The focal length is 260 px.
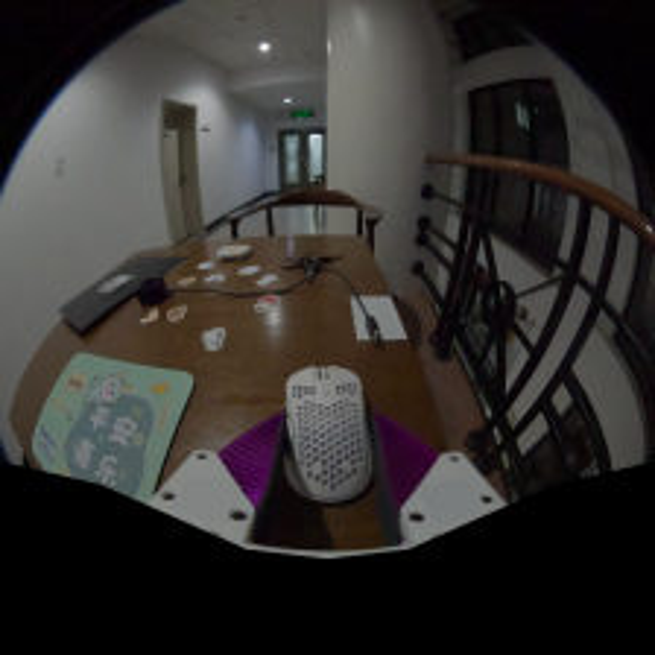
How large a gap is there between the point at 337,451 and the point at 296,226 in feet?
13.211

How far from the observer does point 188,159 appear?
2.566 meters

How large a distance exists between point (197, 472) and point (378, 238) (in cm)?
147.0

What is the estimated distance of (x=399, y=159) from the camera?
1112 mm

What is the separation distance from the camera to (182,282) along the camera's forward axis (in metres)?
0.421

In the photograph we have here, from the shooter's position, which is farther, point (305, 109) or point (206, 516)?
point (305, 109)

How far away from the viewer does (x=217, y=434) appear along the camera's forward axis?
18.7 cm

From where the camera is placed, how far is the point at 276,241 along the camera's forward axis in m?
0.600

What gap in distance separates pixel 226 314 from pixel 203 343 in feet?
0.208

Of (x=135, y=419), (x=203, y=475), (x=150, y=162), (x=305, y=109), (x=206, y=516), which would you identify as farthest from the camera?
(x=305, y=109)

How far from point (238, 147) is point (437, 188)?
4.507 m

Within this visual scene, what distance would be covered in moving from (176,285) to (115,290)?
0.538 feet

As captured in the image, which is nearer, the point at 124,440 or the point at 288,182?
the point at 124,440

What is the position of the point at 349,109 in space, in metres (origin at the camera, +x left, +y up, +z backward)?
(-0.124, 1.251, -1.062)

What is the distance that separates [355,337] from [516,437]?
58.4cm

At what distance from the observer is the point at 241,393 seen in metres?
0.225

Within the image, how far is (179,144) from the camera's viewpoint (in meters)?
2.382

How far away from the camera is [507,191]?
2.934m

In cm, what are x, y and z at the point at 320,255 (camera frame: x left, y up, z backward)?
(1.6, 14.3, -50.5)

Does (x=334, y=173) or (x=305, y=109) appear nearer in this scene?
(x=334, y=173)

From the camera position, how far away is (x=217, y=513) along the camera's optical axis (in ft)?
0.220

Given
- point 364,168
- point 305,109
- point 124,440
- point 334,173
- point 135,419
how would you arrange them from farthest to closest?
point 305,109 → point 334,173 → point 364,168 → point 135,419 → point 124,440

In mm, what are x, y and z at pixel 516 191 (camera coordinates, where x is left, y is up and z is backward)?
(-2981, 2140, -2741)
